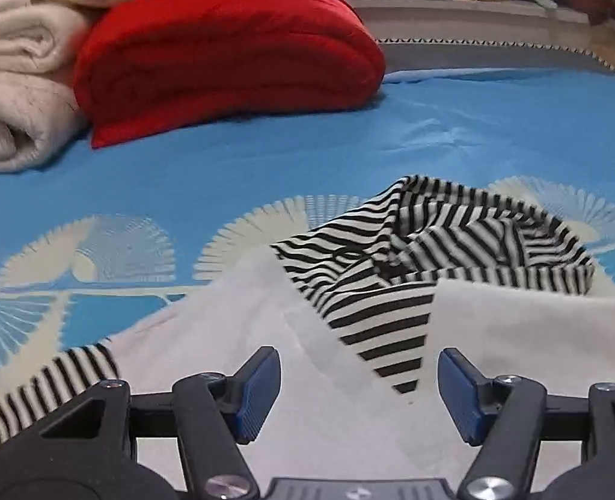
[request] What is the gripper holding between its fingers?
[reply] Nothing; the fingers are open
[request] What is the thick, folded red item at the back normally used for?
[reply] Keeping warm in bed
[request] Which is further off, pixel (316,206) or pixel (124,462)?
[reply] Pixel (316,206).
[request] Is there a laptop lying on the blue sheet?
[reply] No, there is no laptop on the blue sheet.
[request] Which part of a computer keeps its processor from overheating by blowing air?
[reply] The cooling fan
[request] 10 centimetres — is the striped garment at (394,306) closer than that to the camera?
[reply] No.
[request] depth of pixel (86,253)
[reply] 53.5 centimetres.
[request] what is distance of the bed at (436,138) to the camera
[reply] 70.1 centimetres.
